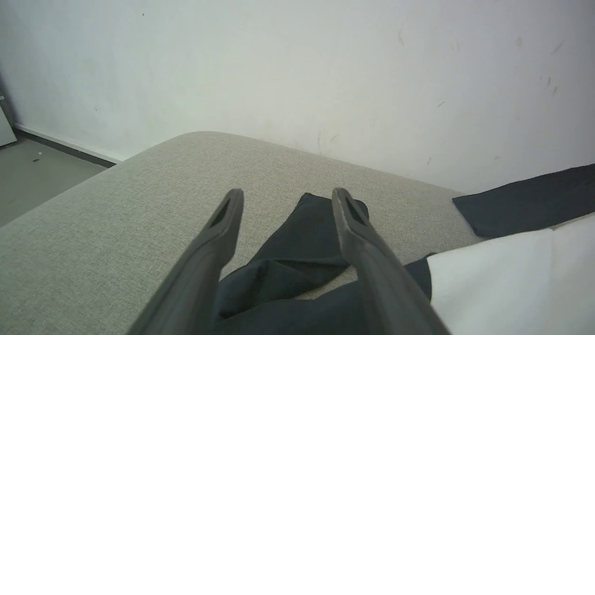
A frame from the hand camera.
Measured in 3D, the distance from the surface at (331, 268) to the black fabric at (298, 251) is four centimetres.
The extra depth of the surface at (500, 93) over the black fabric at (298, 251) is twenty centimetres.
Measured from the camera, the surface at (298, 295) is twenty centimetres away.
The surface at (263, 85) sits fifty-eight centimetres from the camera.
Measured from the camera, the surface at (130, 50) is sixty-six centimetres away.
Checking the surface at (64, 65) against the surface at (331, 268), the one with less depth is the surface at (331, 268).
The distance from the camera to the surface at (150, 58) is sixty-five centimetres.
